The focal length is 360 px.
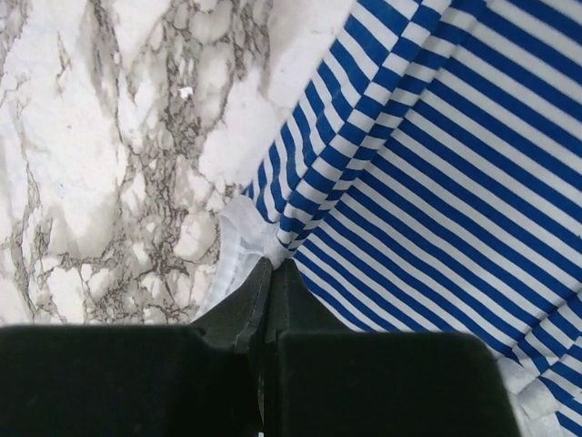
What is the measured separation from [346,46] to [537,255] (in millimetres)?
120

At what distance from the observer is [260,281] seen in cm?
11.1

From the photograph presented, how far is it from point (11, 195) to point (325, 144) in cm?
25.7

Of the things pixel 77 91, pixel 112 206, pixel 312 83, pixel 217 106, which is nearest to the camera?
pixel 312 83

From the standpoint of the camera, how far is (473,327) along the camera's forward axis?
6.71 inches

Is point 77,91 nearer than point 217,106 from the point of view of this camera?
No

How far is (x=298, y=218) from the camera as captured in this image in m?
0.150

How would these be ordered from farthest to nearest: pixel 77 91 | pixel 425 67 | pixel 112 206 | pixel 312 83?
1. pixel 112 206
2. pixel 77 91
3. pixel 312 83
4. pixel 425 67

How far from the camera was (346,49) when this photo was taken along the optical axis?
0.482 feet

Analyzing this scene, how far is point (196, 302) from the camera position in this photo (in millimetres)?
235

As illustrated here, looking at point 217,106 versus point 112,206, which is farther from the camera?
point 112,206

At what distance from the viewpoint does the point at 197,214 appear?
0.212 metres

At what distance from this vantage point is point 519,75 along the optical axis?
5.14 inches

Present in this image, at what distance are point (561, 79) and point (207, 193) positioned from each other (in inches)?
6.63

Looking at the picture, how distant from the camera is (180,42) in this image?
0.180 m

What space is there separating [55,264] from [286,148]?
0.221 m

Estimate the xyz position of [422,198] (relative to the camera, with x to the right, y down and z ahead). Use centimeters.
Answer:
(5.8, -1.1, 15.9)

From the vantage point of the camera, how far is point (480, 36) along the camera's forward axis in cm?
13.0

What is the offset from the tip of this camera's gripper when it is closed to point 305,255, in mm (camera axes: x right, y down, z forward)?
(13, -1, 41)

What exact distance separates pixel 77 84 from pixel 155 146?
0.062m

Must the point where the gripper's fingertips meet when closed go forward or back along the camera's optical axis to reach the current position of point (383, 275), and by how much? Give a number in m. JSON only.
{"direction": "forward", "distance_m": 0.030}

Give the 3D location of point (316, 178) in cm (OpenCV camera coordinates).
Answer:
(1.0, -1.8, 14.6)

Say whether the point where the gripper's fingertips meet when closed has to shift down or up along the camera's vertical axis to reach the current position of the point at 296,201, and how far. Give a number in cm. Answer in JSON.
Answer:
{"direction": "up", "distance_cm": 2.8}

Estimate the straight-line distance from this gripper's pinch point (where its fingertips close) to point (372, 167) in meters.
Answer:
0.062

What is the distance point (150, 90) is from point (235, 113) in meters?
0.054

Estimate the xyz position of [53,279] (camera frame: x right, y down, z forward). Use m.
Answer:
(-0.193, 0.046, 0.283)

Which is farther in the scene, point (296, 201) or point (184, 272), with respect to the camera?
point (184, 272)
